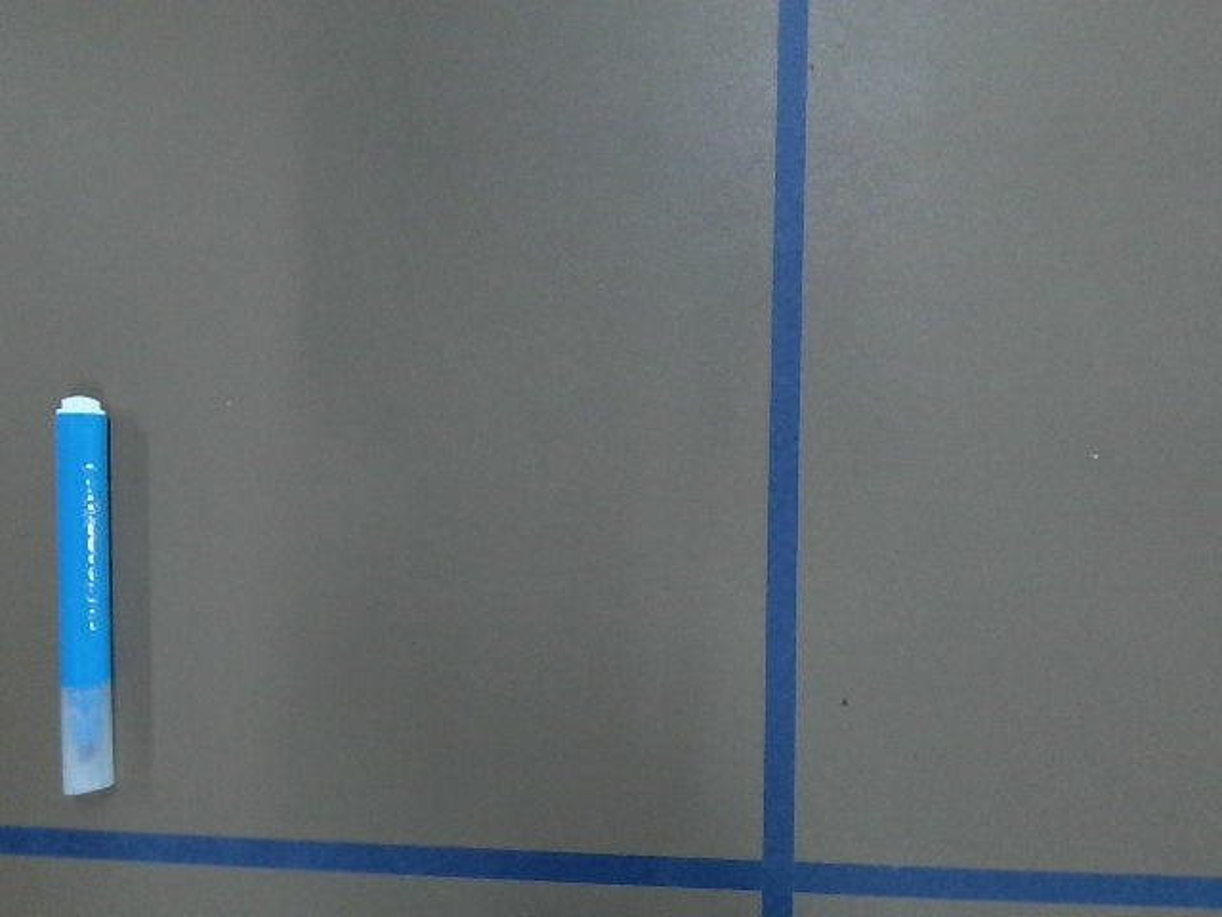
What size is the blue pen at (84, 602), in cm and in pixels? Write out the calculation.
Actual span ≈ 13.5 cm
Edges: (81, 396), (87, 793)
Span in the image = sqrt((87 - 81)^2 + (793 - 396)^2) = 397 px
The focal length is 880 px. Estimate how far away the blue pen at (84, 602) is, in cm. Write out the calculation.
Distance from the camera = focal length * actual span / span in the image = 880 * 13.5 / 397 = 29.9 cm
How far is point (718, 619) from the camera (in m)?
0.295
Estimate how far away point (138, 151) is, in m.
0.317
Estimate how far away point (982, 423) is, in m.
0.294
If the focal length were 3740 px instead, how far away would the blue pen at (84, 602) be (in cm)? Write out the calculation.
Distance from the camera = focal length * actual span / span in the image = 3740 * 13.5 / 397 = 127.2 cm
